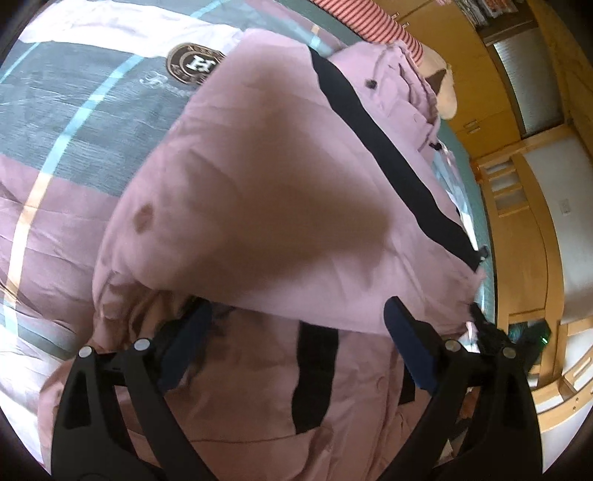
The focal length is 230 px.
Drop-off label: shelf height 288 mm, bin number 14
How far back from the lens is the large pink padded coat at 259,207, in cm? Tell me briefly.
Estimated at 11.2cm.
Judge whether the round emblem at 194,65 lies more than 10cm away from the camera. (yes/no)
Yes
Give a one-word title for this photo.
Laundry
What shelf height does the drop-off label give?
The label gives a shelf height of 288 mm.
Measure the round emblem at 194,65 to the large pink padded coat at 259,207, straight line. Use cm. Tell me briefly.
Best guess: 19.9cm.
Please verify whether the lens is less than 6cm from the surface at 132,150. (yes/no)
No
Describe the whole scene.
A pink padded garment with black stripes is spread over a bed with plaid bedding, seen from above at a tilted angle. Two dark gripper fingers with blue pads reach in from the bottom of the view. Wooden furniture, including a chair, stands on the right side.
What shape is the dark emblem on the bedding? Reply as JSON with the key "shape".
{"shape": "round"}
